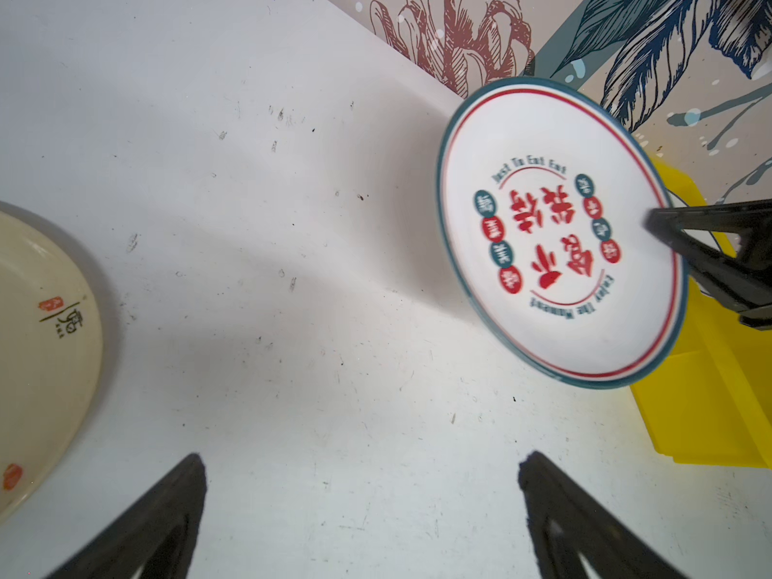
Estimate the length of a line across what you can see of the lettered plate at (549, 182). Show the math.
Real size ≈ 19.7 cm
Edge pixels: (521, 78), (599, 388)
Size in pixels = √((599 - 521)² + (388 - 78)²) = 320 px
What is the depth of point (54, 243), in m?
0.17
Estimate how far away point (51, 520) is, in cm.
13.7
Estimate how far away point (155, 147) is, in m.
0.22
